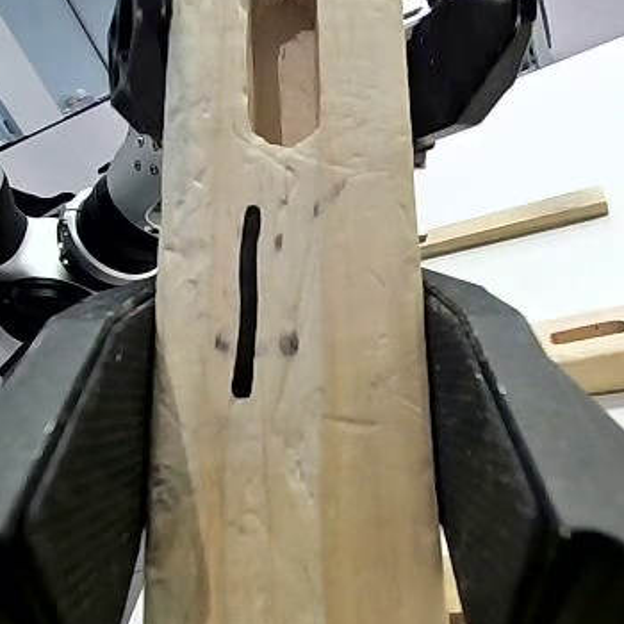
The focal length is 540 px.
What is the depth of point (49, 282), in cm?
33.3
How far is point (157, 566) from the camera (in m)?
0.07
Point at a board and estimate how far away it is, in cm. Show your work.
Location: (295, 535)
Opposite edges: (163, 233), (414, 233)
Span in the image = 414 - 163 = 251 px
True span ≈ 3.8 cm
Depth = focal length * true span / span in the image = 540 * 3.8 / 251 = 8.2 cm
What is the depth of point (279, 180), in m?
0.09
